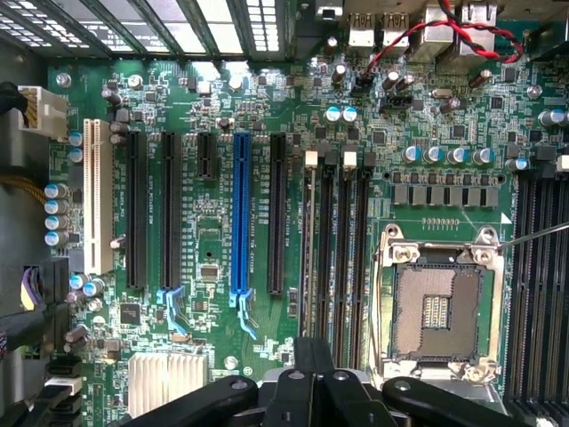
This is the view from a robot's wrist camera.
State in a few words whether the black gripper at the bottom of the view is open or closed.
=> It looks closed.
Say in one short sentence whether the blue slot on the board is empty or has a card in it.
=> The blue slot is empty.
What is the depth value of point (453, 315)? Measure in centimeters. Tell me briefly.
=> In camera coordinates, point (453, 315) has a depth of 20.7 centimeters.
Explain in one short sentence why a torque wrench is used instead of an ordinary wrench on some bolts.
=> A torque wrench lets you tighten a bolt to a set torque, so it is neither too loose nor too tight.
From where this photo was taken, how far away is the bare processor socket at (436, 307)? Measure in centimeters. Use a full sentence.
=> The image puts the bare processor socket at (436, 307) at a depth of 20.7 centimeters.
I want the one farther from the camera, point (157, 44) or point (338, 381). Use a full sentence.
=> Of point (157, 44) and point (338, 381), the camera is farther from point (157, 44).
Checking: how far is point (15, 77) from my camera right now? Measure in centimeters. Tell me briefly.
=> From the lens, point (15, 77) is about 19.0 centimeters away.
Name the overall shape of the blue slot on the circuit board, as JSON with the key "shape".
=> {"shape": "long thin rectangle"}
